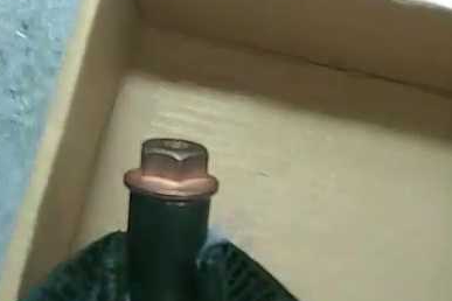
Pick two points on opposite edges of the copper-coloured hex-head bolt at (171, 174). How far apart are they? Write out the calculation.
Physical size ≈ 1.3 cm
Endpoints: (171, 139), (171, 198)
Size in pixels = 198 - 139 = 59 px
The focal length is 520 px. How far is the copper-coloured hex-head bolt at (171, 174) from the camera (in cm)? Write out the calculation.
Depth = focal length · physical size / size in pixels = 520 · 1.3 / 59 = 11.5 cm
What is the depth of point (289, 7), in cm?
14.0
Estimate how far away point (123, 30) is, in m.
0.151
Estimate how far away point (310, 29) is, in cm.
15.1
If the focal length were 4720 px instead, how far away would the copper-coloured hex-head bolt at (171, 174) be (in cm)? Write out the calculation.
Depth = focal length · physical size / size in pixels = 4720 · 1.3 / 59 = 104.0 cm
